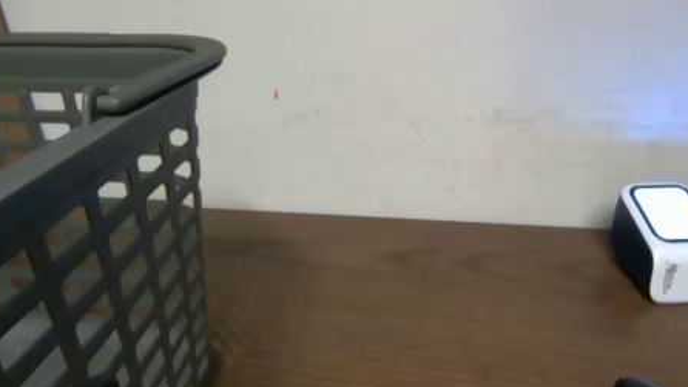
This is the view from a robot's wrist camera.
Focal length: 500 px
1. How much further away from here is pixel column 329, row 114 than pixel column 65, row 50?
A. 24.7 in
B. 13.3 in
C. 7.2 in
B. 13.3 in
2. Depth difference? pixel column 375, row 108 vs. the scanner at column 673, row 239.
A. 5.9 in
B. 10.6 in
A. 5.9 in
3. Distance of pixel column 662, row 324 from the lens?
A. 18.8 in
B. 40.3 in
A. 18.8 in
